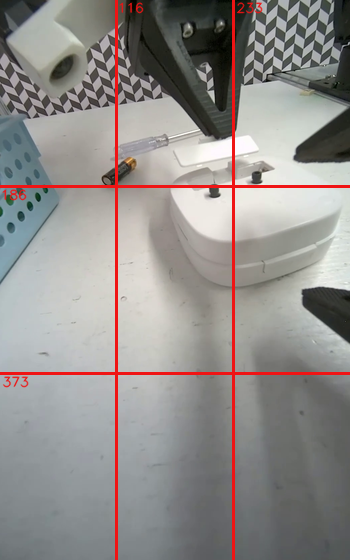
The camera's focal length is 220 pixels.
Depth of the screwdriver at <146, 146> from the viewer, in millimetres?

Roughly 299mm

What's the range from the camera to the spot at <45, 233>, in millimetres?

Roughly 208mm

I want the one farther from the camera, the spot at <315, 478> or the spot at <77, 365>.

The spot at <77, 365>

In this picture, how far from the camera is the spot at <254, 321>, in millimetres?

Roughly 125mm

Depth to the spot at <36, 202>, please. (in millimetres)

Roughly 199mm

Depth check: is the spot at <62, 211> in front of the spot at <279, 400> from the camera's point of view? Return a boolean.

False

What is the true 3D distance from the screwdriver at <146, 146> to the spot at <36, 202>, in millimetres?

Roughly 175mm

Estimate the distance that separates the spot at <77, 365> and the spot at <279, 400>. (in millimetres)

Roughly 91mm

